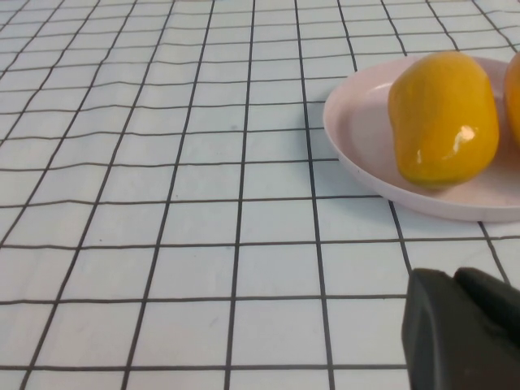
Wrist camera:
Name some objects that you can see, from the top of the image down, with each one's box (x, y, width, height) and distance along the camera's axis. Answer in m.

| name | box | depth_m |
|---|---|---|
| yellow mango | [388, 51, 112, 137] | 0.294 |
| yellow mango | [504, 53, 16, 92] | 0.340 |
| pink plate | [323, 57, 197, 165] | 0.382 |

